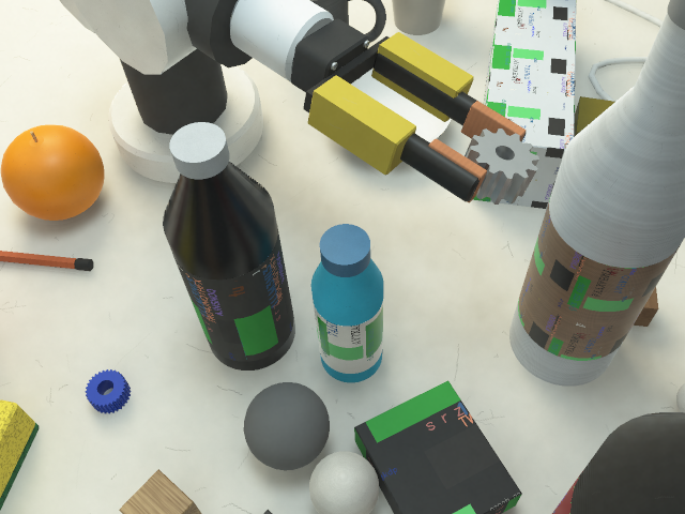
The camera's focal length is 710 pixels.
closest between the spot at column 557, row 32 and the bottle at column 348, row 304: the bottle at column 348, row 304
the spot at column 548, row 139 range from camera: 55.0cm
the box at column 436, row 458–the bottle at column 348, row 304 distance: 11.7cm
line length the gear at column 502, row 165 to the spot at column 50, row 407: 36.0cm
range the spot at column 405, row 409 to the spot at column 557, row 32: 36.6cm
